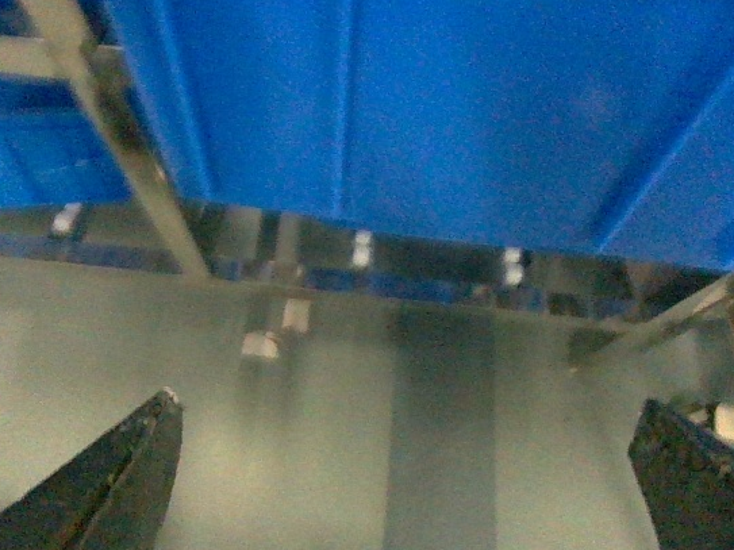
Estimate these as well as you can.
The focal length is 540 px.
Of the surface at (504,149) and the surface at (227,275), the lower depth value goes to the surface at (504,149).
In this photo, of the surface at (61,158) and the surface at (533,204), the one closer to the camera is the surface at (533,204).
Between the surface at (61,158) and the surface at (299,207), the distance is 58.6 centimetres.
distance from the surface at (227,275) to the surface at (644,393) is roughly 77.0 centimetres
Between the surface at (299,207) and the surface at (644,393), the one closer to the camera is the surface at (299,207).
